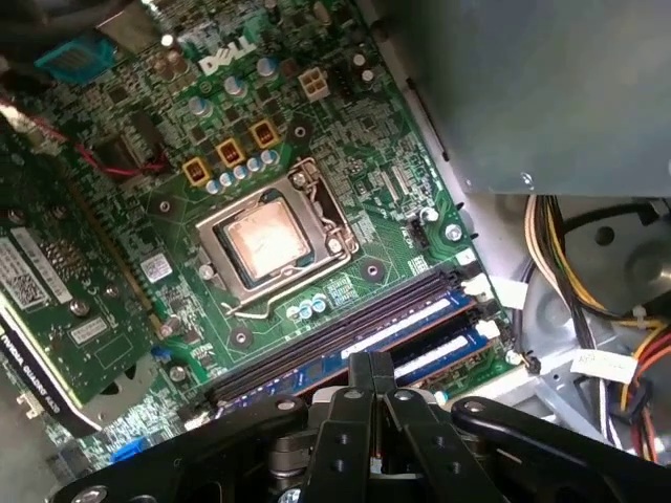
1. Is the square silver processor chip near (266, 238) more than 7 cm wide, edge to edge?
No.
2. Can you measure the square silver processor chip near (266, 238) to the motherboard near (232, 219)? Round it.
2 cm.
